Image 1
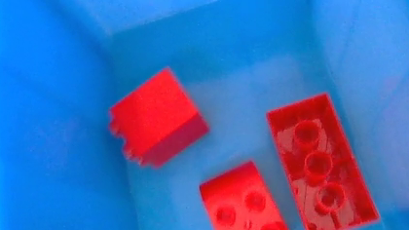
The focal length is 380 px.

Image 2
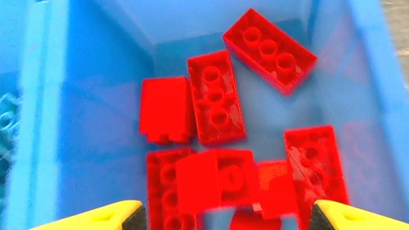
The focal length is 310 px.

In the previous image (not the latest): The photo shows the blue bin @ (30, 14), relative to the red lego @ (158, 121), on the left.
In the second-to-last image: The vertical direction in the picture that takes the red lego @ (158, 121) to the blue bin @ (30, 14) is up.
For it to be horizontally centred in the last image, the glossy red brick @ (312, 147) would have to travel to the left.
